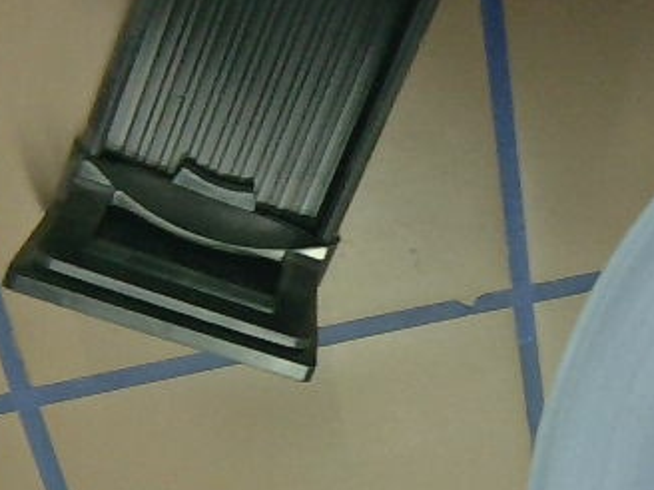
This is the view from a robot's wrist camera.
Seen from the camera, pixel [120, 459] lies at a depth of 45.8 cm.
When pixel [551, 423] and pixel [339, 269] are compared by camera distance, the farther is pixel [339, 269].
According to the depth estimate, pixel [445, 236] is 43.1 cm from the camera.
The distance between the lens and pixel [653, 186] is 43.1 cm.
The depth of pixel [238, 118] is 39.5 cm.
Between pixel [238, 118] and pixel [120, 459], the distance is 17.9 cm.
